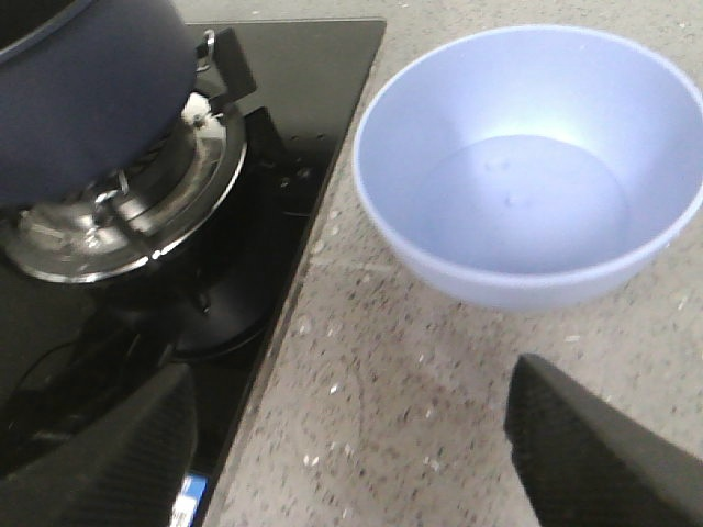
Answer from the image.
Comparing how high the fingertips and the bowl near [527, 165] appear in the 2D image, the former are lower.
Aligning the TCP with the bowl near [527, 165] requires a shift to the right.
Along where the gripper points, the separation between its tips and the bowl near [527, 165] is 191 millimetres.
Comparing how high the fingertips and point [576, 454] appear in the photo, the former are higher.
